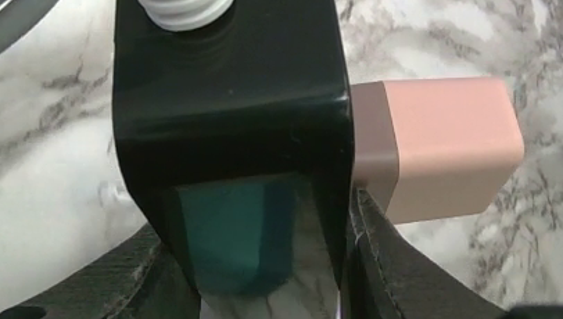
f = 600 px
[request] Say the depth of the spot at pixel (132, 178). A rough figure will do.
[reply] The camera is 3 inches from the spot at pixel (132, 178).
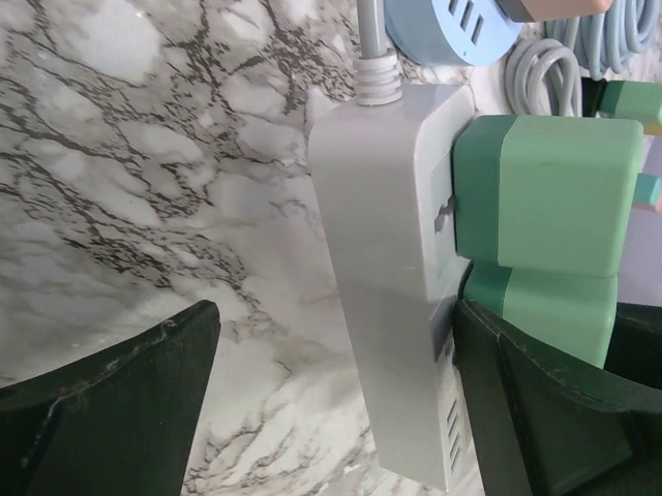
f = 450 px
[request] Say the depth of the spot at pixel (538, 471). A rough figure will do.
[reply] The camera is 3 inches from the spot at pixel (538, 471).
